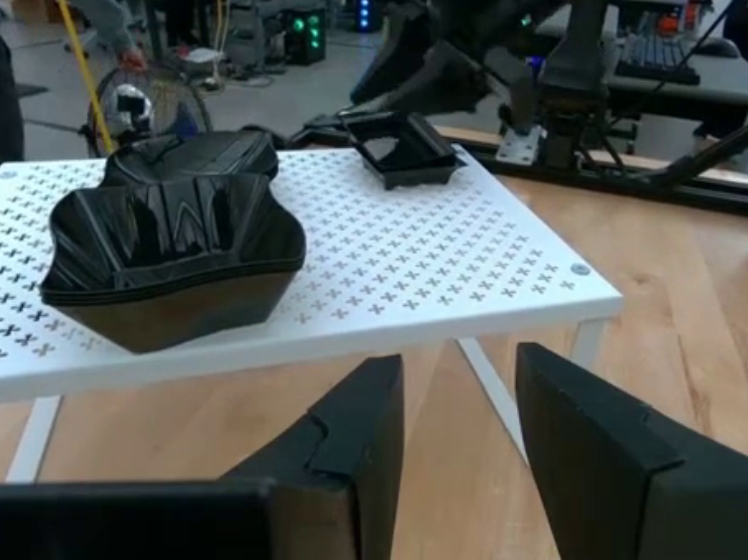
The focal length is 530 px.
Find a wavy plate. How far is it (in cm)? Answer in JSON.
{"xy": [170, 238], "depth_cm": 23.6}
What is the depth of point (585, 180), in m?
0.715
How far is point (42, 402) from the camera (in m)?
0.348
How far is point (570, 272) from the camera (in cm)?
26.9
